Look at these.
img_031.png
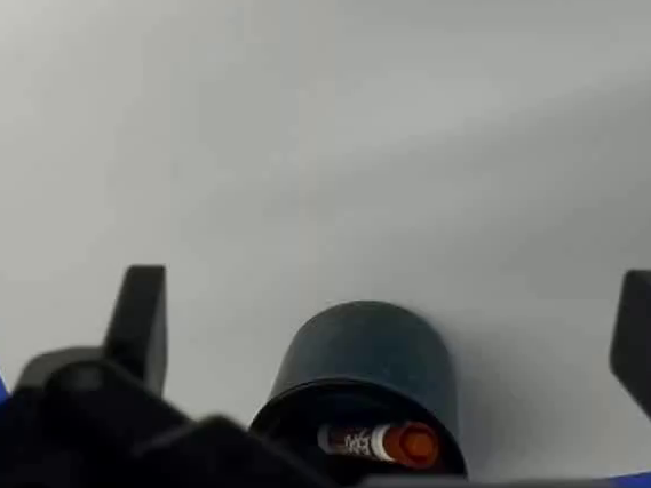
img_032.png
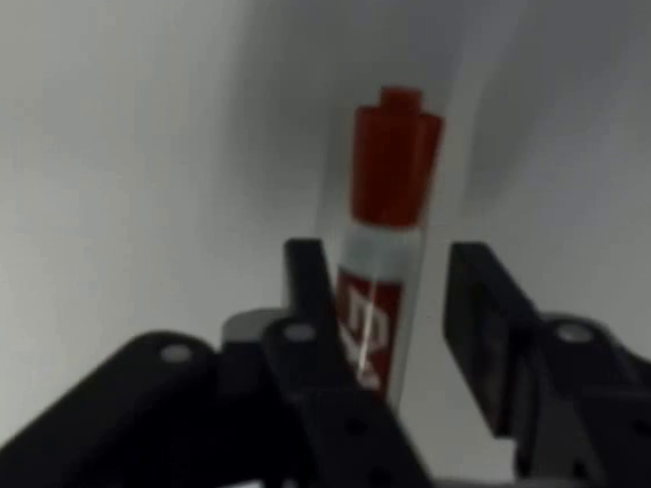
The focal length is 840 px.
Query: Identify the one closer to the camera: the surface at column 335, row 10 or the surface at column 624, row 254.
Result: the surface at column 335, row 10
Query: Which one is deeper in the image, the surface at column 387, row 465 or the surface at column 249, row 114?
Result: the surface at column 249, row 114
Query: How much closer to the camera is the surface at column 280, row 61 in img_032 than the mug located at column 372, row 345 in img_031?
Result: 9.0 inches
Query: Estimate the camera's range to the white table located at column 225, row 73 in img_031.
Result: around 16.6 inches
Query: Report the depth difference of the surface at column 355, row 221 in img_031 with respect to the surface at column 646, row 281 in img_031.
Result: around 11.3 inches
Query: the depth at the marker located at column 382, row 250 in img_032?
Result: around 7.2 inches
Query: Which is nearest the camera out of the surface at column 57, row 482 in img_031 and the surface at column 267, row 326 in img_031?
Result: the surface at column 57, row 482 in img_031
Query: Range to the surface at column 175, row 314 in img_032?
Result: around 7.6 inches
